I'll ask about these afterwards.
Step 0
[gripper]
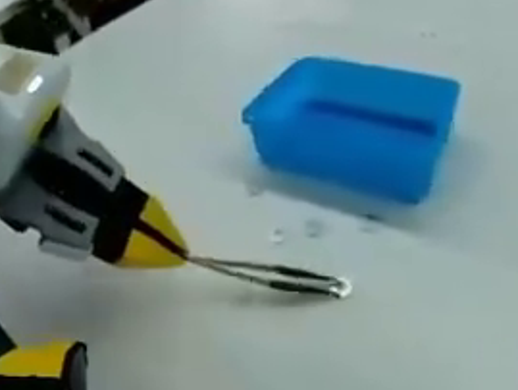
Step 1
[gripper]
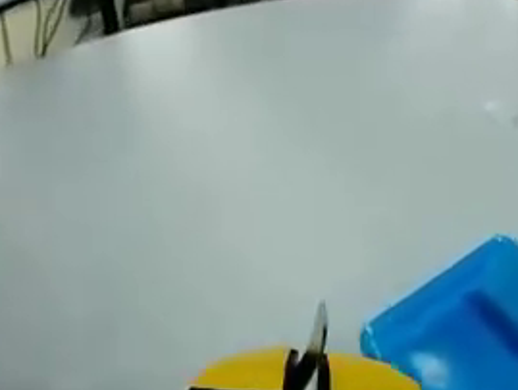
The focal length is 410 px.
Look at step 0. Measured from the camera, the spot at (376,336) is 240 mm away.
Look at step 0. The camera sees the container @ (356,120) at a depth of 390 mm.
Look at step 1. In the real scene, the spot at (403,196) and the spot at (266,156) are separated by 125 mm, point to point.
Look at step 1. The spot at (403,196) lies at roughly 324 mm from the camera.
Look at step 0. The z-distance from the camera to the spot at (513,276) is 241 mm.
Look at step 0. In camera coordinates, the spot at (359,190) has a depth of 330 mm.
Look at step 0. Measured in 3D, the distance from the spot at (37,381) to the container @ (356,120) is 363 mm.
